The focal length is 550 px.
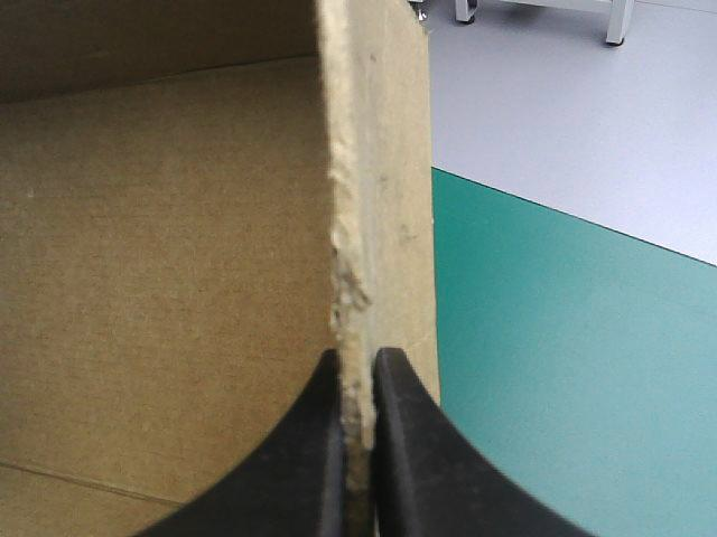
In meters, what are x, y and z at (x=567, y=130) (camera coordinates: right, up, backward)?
(0.754, 0.403, -2.000)

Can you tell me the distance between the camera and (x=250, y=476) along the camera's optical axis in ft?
0.236

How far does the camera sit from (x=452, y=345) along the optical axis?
1.763 ft

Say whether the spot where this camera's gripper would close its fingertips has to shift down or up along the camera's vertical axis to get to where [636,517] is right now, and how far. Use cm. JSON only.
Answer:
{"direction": "down", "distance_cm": 17.5}

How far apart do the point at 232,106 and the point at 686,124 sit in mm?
2060

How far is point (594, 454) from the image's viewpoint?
1.486ft

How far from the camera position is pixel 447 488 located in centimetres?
7.0

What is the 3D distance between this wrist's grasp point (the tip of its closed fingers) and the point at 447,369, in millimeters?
418

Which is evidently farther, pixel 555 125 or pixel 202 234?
pixel 555 125

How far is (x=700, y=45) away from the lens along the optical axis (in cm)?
211.9

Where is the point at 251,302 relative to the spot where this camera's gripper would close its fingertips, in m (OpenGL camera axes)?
(-0.041, 0.010, -0.084)

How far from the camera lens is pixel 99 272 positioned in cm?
23.0

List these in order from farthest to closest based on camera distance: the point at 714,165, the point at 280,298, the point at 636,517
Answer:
1. the point at 714,165
2. the point at 636,517
3. the point at 280,298

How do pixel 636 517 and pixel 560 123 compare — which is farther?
pixel 560 123

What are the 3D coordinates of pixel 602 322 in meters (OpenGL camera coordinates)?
(0.230, -0.076, -0.523)

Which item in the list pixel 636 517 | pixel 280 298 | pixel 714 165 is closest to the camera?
pixel 280 298

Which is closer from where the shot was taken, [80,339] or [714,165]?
[80,339]

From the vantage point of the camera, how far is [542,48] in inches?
91.45

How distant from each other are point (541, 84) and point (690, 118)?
538 millimetres

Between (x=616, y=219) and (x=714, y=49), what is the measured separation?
0.925 metres

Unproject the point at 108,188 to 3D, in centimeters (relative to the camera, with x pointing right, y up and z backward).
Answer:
(-10.0, 2.2, -22.4)

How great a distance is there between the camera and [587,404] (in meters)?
0.479

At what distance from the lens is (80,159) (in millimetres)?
229

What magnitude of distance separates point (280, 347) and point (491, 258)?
42.3 cm

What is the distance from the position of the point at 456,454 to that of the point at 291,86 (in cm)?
14.9

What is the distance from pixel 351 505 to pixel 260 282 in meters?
0.119

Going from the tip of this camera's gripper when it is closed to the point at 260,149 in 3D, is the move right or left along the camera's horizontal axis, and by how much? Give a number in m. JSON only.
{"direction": "left", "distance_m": 0.036}
